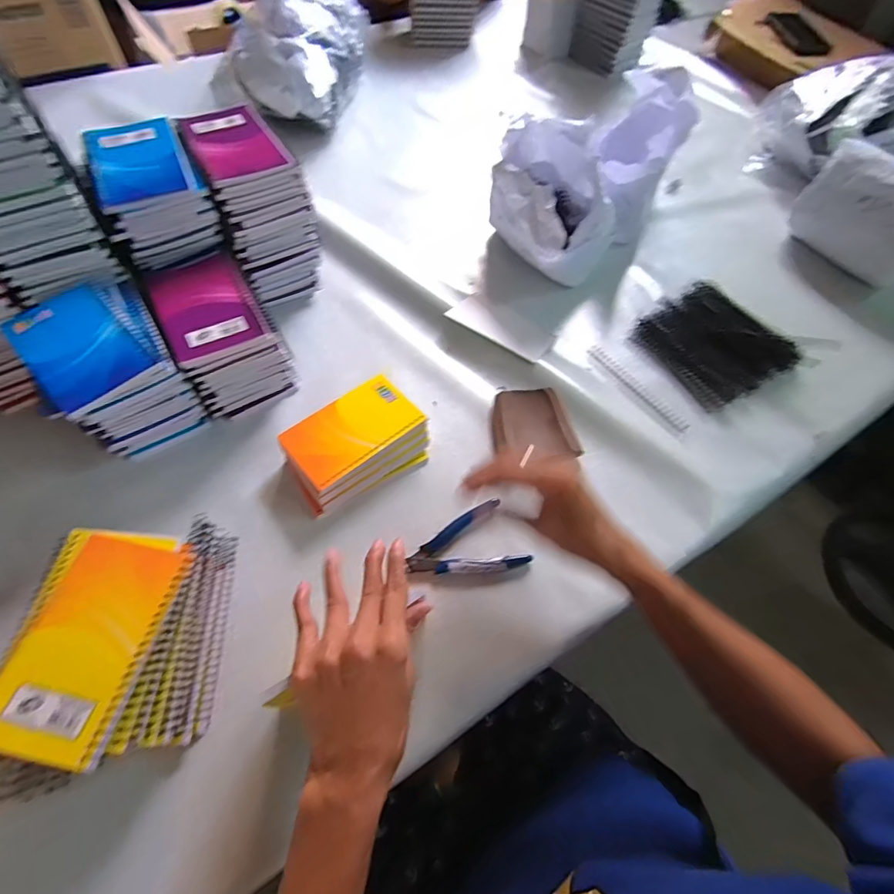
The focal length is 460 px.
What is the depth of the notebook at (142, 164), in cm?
46.0
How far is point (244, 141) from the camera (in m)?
0.482
